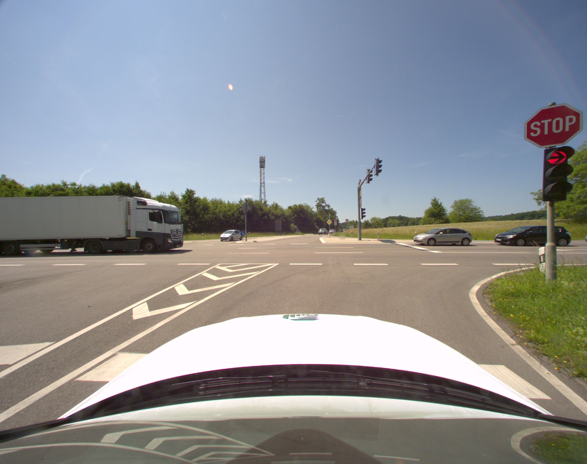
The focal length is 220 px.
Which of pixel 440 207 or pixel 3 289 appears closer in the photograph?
pixel 3 289

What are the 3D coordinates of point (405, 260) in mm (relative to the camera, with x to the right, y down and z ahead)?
(5206, 1428, 10604)

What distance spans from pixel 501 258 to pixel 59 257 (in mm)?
25730

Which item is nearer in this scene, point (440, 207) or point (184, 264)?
point (184, 264)

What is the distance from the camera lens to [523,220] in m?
41.0

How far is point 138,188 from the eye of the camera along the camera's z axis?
50821 mm

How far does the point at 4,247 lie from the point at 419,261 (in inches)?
1045

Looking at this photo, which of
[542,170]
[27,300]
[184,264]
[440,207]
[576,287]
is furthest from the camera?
[440,207]

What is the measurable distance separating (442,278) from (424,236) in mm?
12565

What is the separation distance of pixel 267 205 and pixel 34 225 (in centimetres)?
5591

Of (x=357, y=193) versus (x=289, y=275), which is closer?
(x=289, y=275)

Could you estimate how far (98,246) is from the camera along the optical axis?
15313 mm

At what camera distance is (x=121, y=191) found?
47.9 metres

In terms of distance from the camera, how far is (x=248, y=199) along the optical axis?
197ft

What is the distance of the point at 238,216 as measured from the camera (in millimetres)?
57340

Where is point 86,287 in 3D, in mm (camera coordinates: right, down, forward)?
(-5972, 1594, 6203)

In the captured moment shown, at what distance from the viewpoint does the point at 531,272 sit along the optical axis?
5717 mm

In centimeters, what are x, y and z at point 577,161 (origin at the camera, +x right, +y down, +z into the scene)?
(4113, -999, 3232)

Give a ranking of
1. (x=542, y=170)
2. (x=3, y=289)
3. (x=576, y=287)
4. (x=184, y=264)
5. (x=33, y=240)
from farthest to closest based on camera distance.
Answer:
(x=33, y=240) > (x=184, y=264) > (x=3, y=289) > (x=542, y=170) > (x=576, y=287)

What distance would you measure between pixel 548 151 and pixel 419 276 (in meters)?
4.23

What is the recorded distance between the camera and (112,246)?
50.1 feet

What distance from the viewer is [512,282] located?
497cm

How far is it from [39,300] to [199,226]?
4828 cm
